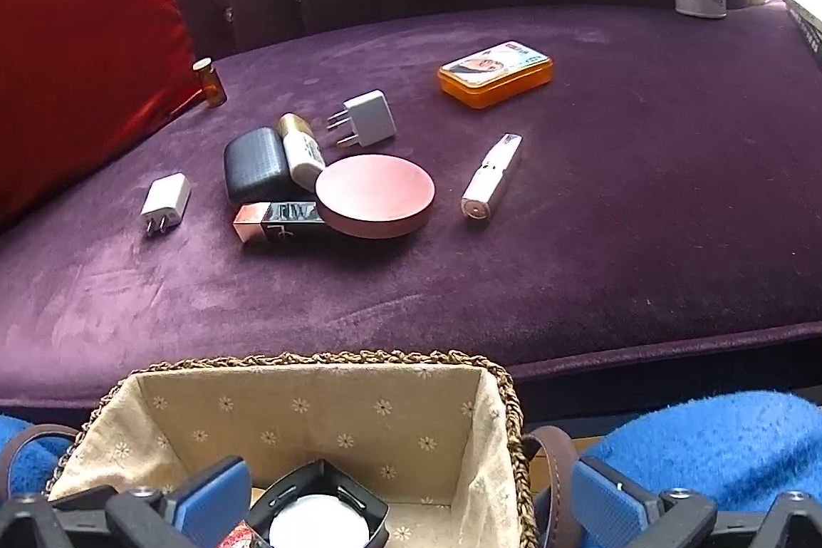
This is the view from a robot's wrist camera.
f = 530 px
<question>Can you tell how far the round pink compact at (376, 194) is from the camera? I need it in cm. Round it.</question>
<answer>31</answer>
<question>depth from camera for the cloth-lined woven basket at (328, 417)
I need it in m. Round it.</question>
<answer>0.29</answer>
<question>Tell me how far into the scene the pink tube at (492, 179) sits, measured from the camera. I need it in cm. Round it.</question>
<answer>31</answer>
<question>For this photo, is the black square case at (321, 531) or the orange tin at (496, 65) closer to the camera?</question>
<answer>black square case</answer>
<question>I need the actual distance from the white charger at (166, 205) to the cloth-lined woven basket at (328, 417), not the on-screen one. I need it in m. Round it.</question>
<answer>0.21</answer>
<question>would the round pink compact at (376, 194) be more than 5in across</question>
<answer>no</answer>
